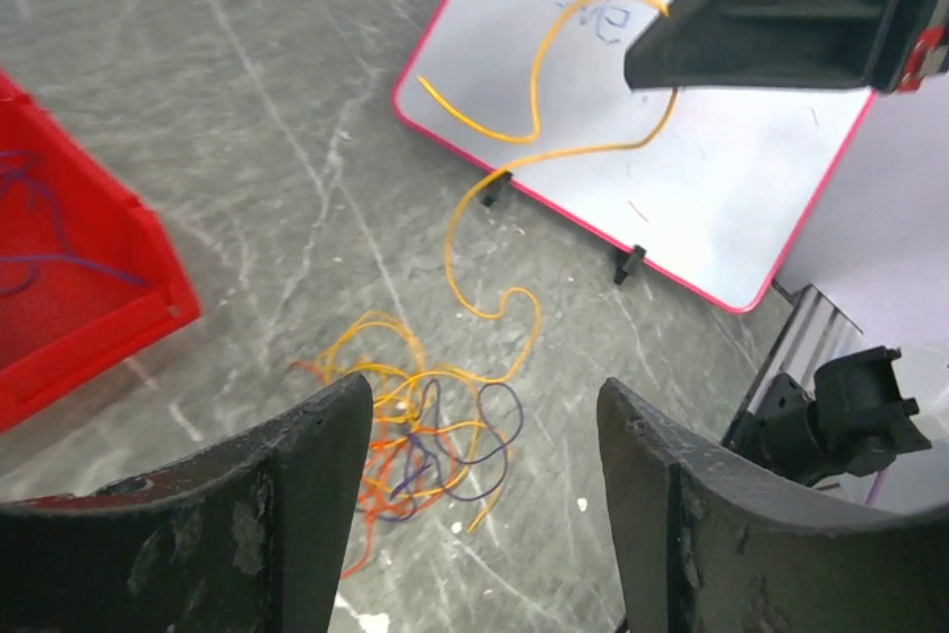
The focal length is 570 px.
The sideways correction needed to align the end effector with the red plastic bin at 48,350 is 23.5 centimetres left.
The fingertips would come level with the red plastic bin at 48,350 after a forward move of 9.1 centimetres.
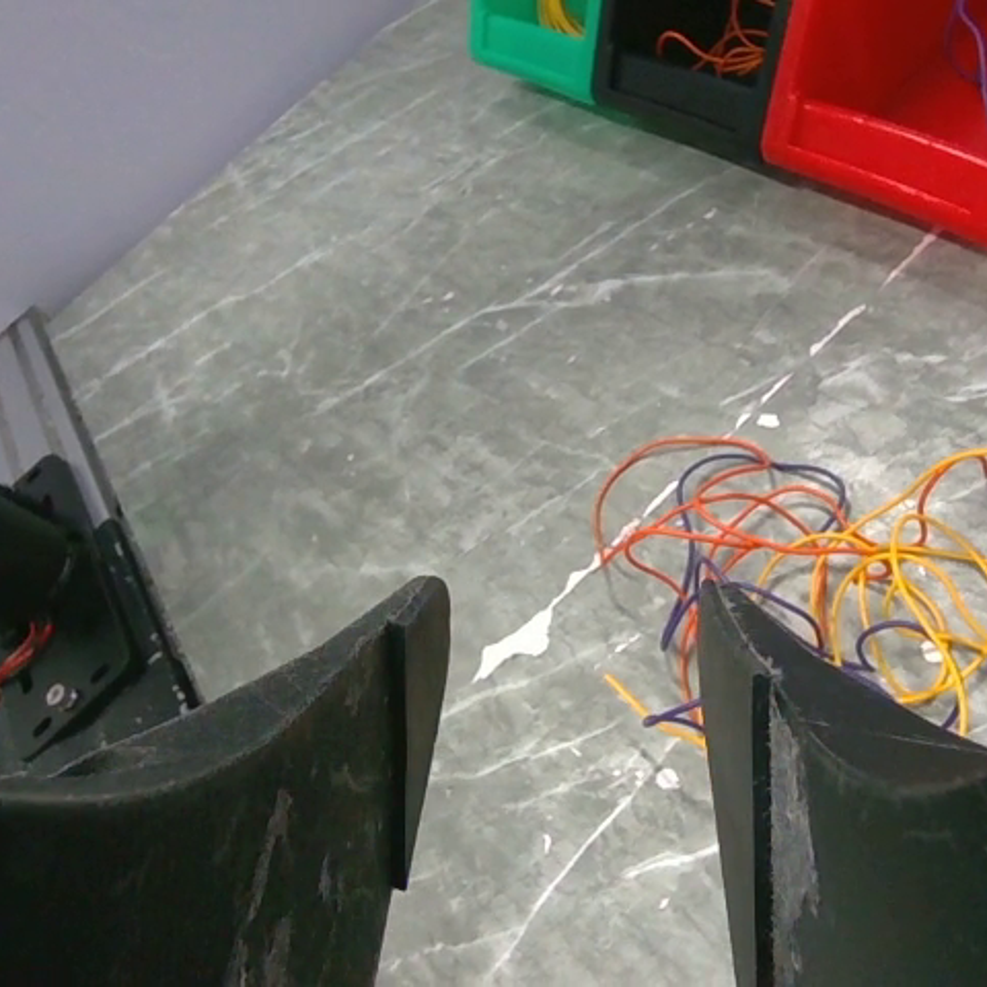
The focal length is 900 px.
The sideways correction needed to align the end effector with the black plastic bin at 702,103 is 4.9 centimetres right.
The fingertips would come level with the black plastic bin at 702,103 after a forward move of 32.0 centimetres.
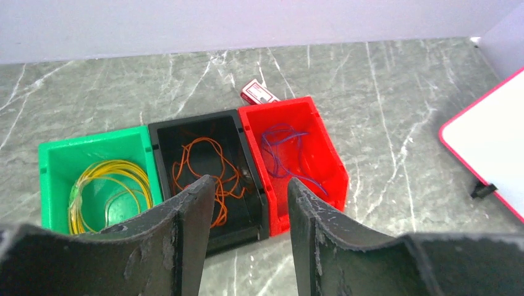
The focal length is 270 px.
The sideways correction needed to align the end effector with the green plastic bin at 66,155 is 23.1 centimetres left.
The fingertips would come level with the red plastic bin at 293,112 after a forward move of 23.1 centimetres.
